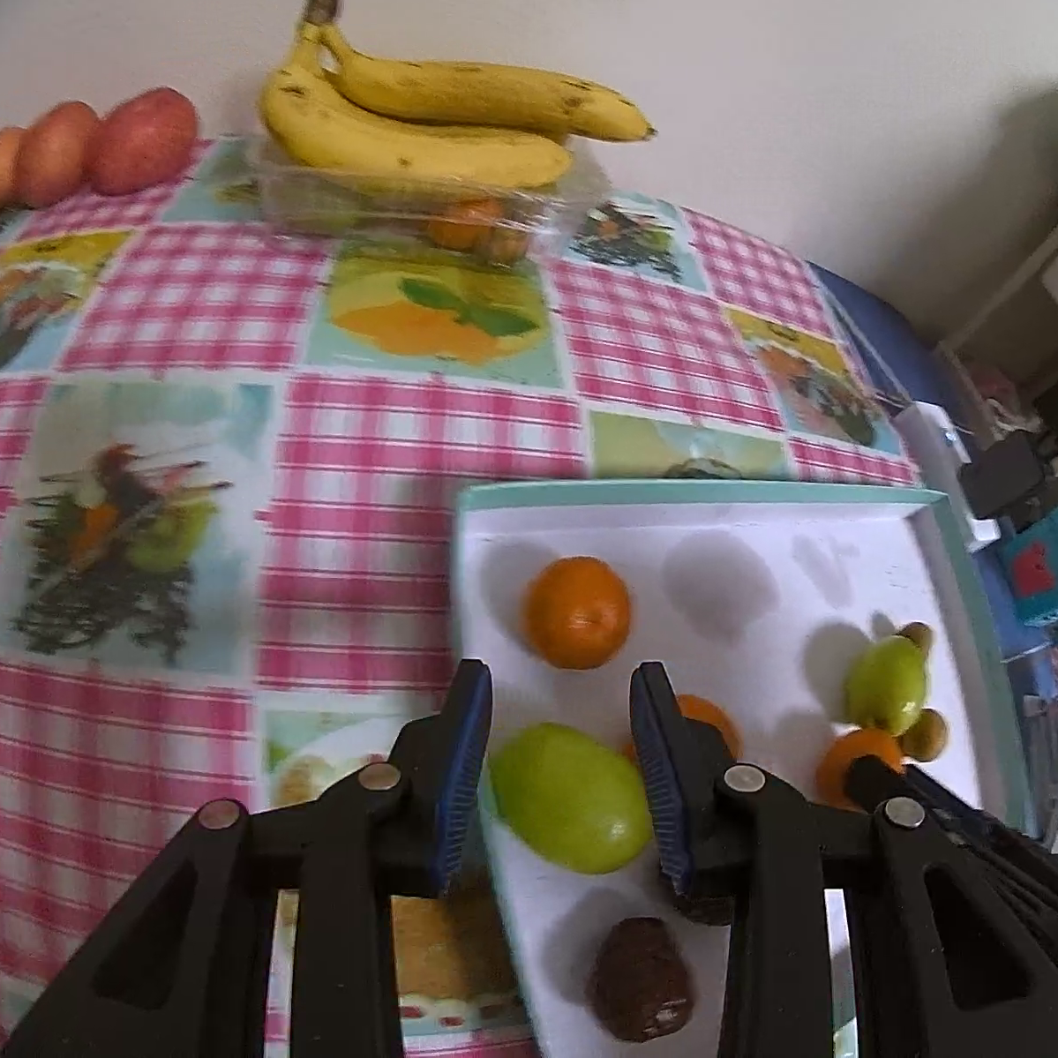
Question: How wide do my fingers need to spread to hold the orange at x=578, y=613? No need to be exact. Reply in plain English.
Answer: About 35 millimeters.

Question: What depth does the camera see the orange at x=578, y=613 at? No need to be exact. Reply in plain English.
Answer: Maybe 166 millimeters.

Question: the green fruit at x=571, y=799 vs the tray at x=688, y=496, which is further away
Reply in plain English.
Answer: The tray is further away.

